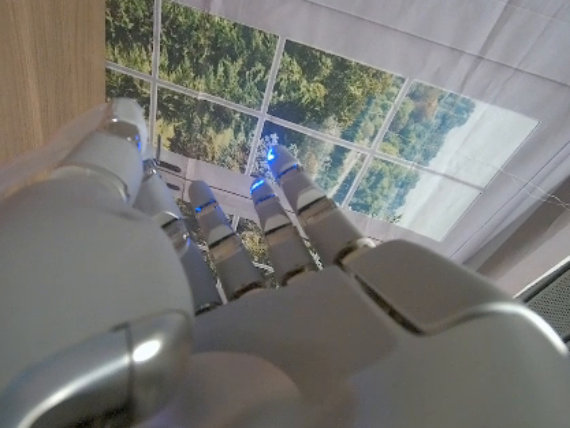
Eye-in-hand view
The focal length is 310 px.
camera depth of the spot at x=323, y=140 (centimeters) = 54.4
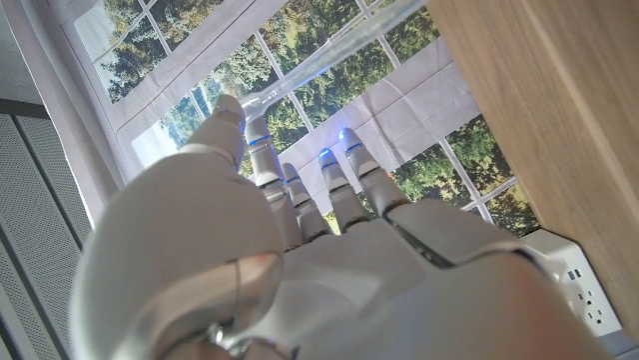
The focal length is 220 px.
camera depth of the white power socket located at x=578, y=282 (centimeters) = 33.6
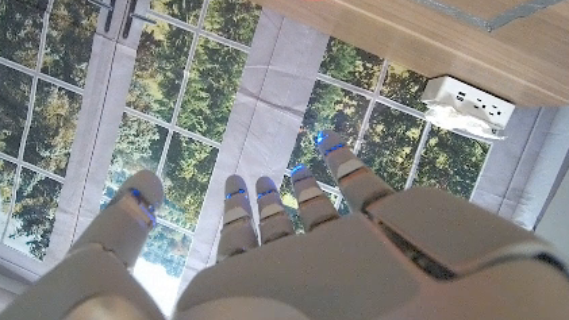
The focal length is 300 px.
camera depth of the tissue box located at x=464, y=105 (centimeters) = 57.1
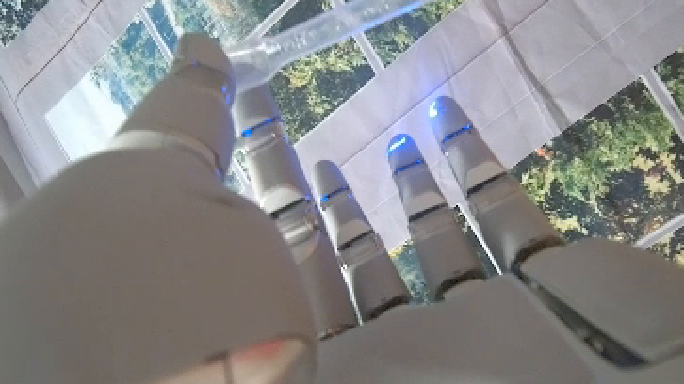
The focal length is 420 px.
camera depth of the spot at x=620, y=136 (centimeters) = 37.0
